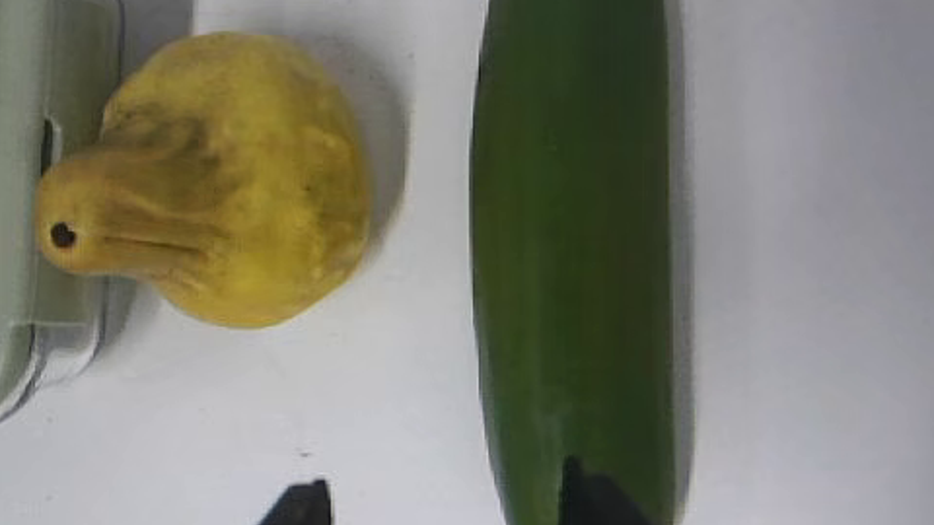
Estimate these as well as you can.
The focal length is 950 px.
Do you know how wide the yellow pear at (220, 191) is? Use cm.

roughly 6.6 cm

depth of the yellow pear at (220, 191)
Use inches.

That's 8.4 in.

